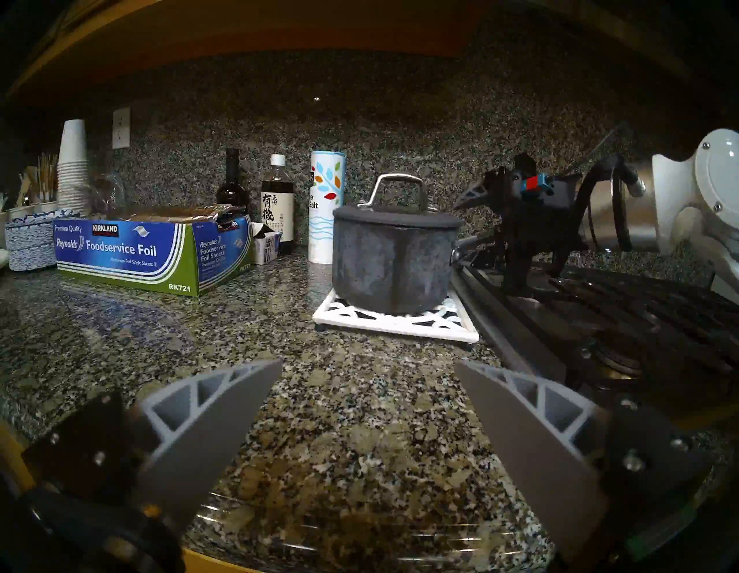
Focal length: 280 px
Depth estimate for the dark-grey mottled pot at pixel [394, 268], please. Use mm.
291 mm
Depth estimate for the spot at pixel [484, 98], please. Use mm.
567 mm
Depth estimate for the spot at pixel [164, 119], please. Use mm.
605 mm
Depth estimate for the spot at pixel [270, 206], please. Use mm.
562 mm
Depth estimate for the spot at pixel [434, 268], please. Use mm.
298 mm
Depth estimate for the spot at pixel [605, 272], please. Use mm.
594 mm
